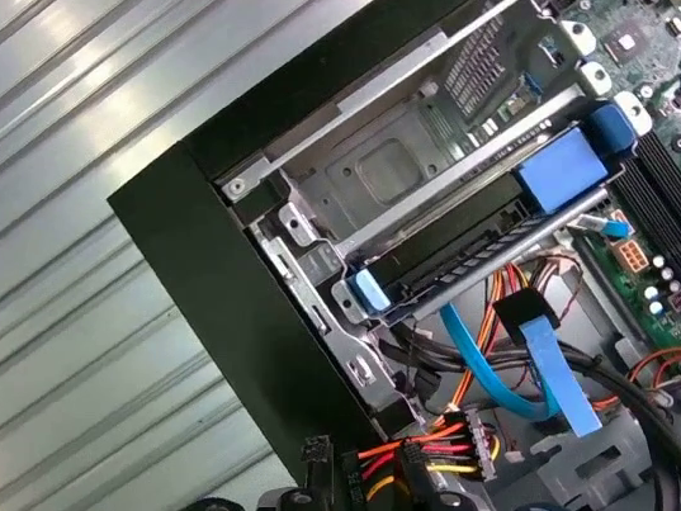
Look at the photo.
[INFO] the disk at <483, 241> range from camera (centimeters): 19.2
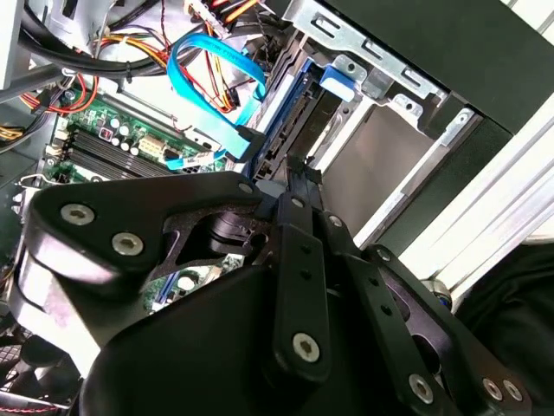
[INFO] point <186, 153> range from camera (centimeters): 32.8
